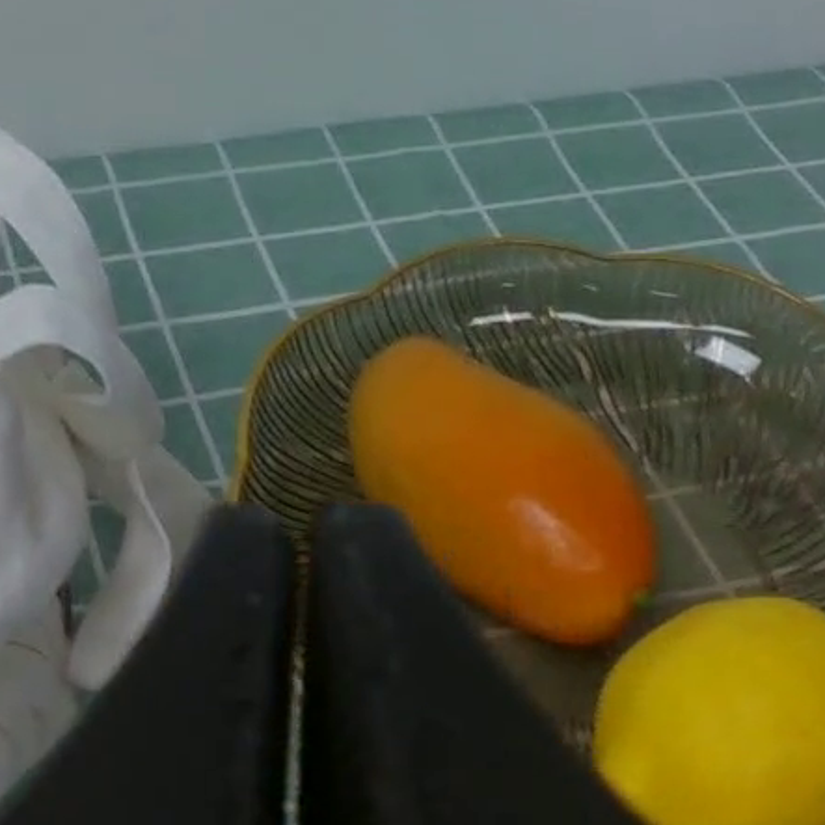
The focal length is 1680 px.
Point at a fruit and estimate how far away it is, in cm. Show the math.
Location: (509, 483)
Edges: (354, 393), (648, 589)
Apparent size = √((648 - 354)² + (589 - 393)²) = 353 px
Physical size ≈ 10.7 cm
Depth = focal length × physical size / apparent size = 1680 × 10.7 / 353 = 50.9 cm
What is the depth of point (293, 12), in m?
0.673
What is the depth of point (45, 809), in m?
0.068
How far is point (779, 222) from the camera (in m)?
0.706
